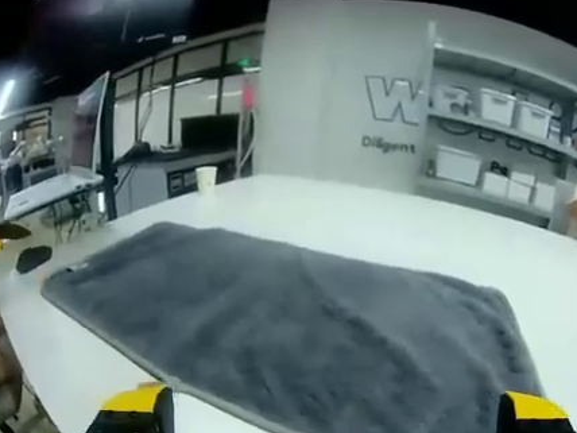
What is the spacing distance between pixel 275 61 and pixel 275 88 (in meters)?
0.310

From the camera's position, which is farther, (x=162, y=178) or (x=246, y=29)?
(x=246, y=29)

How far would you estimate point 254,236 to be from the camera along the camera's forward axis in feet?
1.776

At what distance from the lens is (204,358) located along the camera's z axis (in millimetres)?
244

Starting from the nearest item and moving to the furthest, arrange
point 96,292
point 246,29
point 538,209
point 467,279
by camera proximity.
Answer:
point 96,292 < point 467,279 < point 538,209 < point 246,29

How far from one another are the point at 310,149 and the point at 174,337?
106.59 inches

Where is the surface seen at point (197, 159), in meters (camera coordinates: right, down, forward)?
(-0.820, -0.526, 2.451)

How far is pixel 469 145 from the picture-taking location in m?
2.264

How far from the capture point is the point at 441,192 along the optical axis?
232.6 centimetres

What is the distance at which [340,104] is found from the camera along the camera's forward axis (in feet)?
8.835

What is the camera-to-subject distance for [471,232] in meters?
0.674

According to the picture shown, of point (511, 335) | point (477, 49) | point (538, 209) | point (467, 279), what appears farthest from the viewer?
point (477, 49)

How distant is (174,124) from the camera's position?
409.1 cm

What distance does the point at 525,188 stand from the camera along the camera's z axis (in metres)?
1.826

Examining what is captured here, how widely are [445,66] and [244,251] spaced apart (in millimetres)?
2703

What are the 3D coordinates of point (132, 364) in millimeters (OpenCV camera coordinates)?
(-164, 139, 229)

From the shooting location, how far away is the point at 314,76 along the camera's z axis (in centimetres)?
262.3

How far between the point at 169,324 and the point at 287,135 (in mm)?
2739

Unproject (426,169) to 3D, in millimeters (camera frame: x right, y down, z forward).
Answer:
(1168, -444, 2240)

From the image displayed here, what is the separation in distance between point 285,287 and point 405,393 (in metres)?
0.209

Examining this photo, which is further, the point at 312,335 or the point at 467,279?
the point at 467,279

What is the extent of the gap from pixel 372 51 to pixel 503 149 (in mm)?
1586

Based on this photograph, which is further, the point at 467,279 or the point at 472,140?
the point at 472,140
